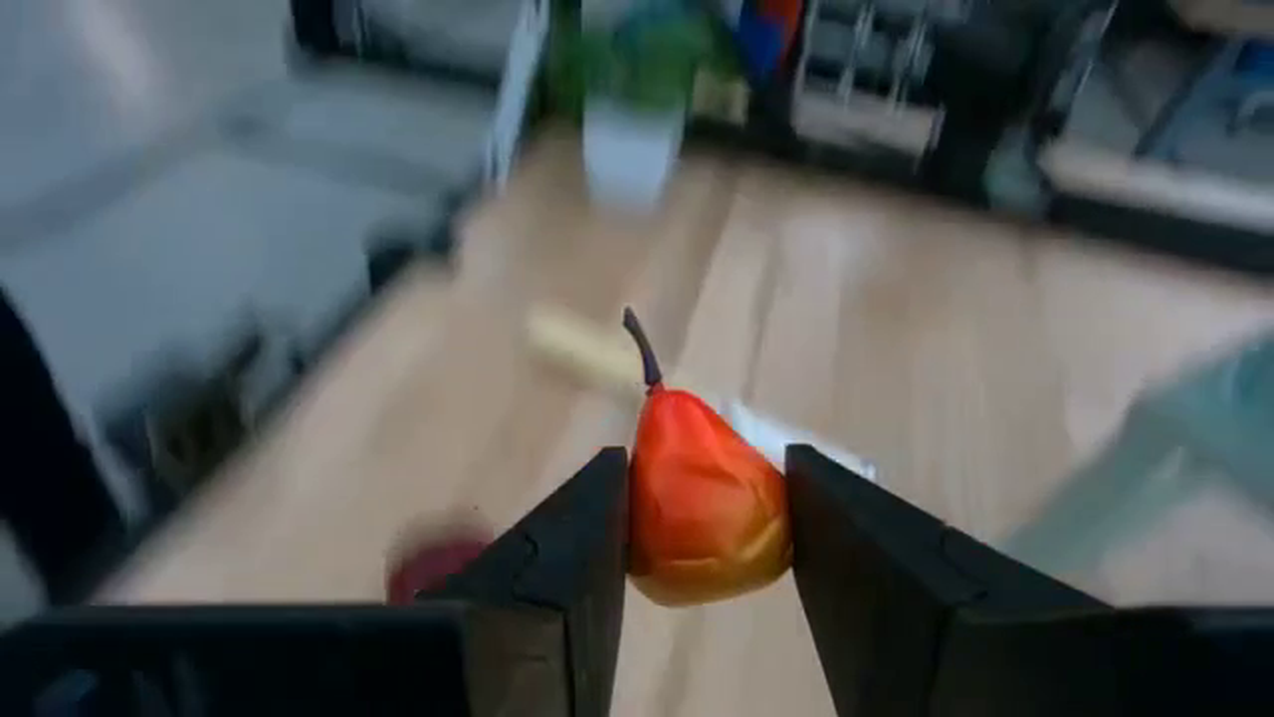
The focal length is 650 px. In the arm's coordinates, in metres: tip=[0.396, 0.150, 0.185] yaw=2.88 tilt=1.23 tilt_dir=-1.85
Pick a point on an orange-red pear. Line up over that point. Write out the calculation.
Orange-red pear: pixel (695, 504)
Where the gripper would land: (702, 472)
Offset right in the image: about -0.002 m
Offset up in the image: about -0.011 m
Image right, in the arm's axes = (cos(yaw), sin(yaw)) = (cos(2.88), sin(2.88)) = (-0.966, 0.259)
Image up, in the arm's axes = (-sin(yaw), cos(yaw)) = (-0.259, -0.966)
Move = offset right * image right + offset up * image up = -0.002 * (-0.966, 0.259) + (-0.011) * (-0.259, -0.966) = (0.005, 0.010) m
New position = tip + move = (0.396, 0.150) + (0.005, 0.010) = (0.401, 0.160) m
Length of the move = sqrt(0.005^2 + 0.010^2) = 0.011 m
Lined up already (within 0.02 m)? 0.011 < 0.02, so yes
